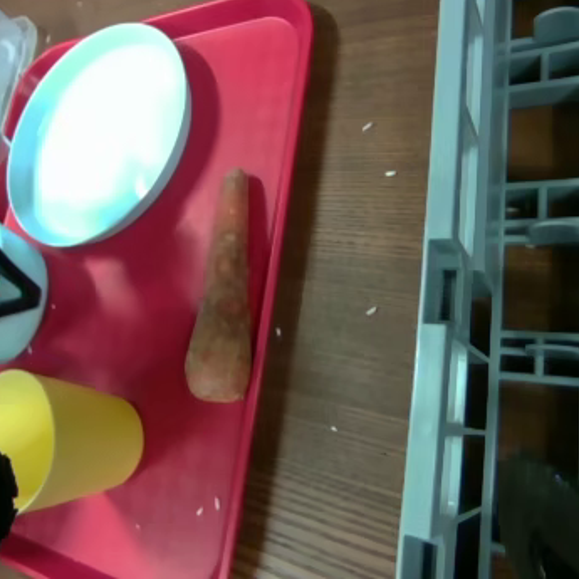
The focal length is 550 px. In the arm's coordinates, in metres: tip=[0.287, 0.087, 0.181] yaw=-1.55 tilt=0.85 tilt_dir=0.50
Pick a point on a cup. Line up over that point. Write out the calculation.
Cup: at (61, 427)
Where the gripper would land: (442, 458)
Error right in the picture ≈ -0.171 m
Error up in the picture ≈ 0.014 m
Picture right, in the arm's axes = (cos(yaw), sin(yaw)) = (cos(-1.55), sin(-1.55)) = (0.021, -1.000)
Picture up, in the arm's axes = (-sin(yaw), cos(yaw)) = (1.000, 0.021)
Move = error right × picture right + error up × picture up = -0.171 × (0.021, -1.000) + 0.014 × (1.000, 0.021) = (0.010, 0.171) m
Goal = tip + move = (0.287, 0.087) + (0.010, 0.171) = (0.297, 0.258) m
Length of the move = √(0.010² + 0.171²) = 0.171 m
Lined up before the move (within 0.02 m)? 0.171 ≥ 0.02, so no
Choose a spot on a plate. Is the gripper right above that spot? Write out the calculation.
Plate: at (101, 131)
Where the gripper would land: (442, 458)
Error right in the picture ≈ -0.240 m
Error up in the picture ≈ 0.246 m
Picture right, in the arm's axes = (cos(yaw), sin(yaw)) = (cos(-1.55), sin(-1.55)) = (0.021, -1.000)
Picture up, in the arm's axes = (-sin(yaw), cos(yaw)) = (1.000, 0.021)
Move = error right × picture right + error up × picture up = -0.240 × (0.021, -1.000) + 0.246 × (1.000, 0.021) = (0.241, 0.245) m
Goal = tip + move = (0.287, 0.087) + (0.241, 0.245) = (0.528, 0.332) m
Length of the move = √(0.241² + 0.245²) = 0.344 m
Lined up (within 0.02 m)? 0.344 ≥ 0.02, so no
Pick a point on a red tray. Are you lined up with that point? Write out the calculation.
Red tray: at (150, 529)
Where the gripper would land: (442, 458)
Error right in the picture ≈ -0.172 m
Error up in the picture ≈ -0.043 m
Picture right, in the arm's axes = (cos(yaw), sin(yaw)) = (cos(-1.55), sin(-1.55)) = (0.021, -1.000)
Picture up, in the arm's axes = (-sin(yaw), cos(yaw)) = (1.000, 0.021)
Move = error right × picture right + error up × picture up = -0.172 × (0.021, -1.000) + (-0.043) × (1.000, 0.021) = (-0.047, 0.171) m
Goal = tip + move = (0.287, 0.087) + (-0.047, 0.171) = (0.240, 0.258) m
Length of the move = √((-0.047)² + 0.171²) = 0.177 m
Lined up (within 0.02 m)? 0.177 ≥ 0.02, so no
